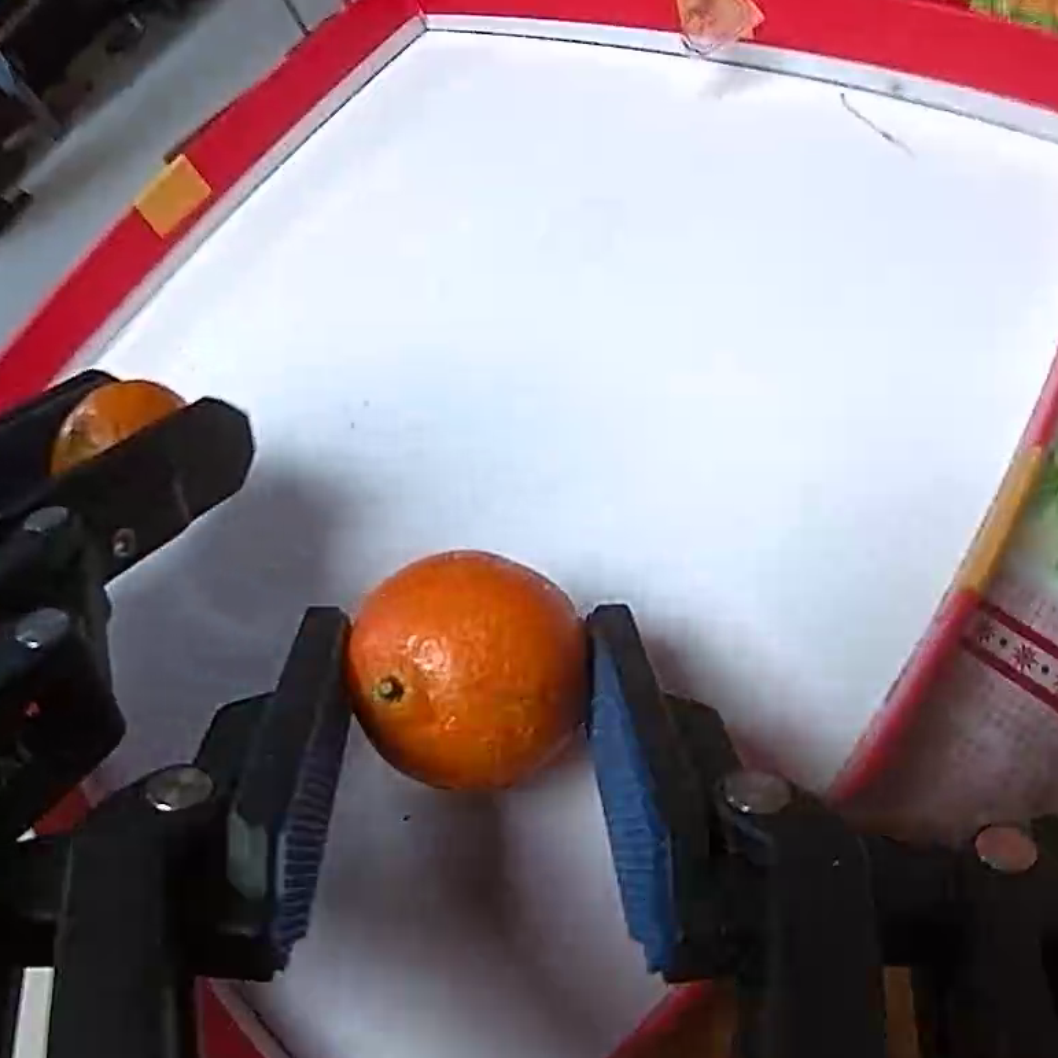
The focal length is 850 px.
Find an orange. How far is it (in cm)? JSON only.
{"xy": [467, 653], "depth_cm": 10.6}
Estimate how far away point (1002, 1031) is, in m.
0.04
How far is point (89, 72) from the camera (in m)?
3.37
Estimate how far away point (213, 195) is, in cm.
26.5
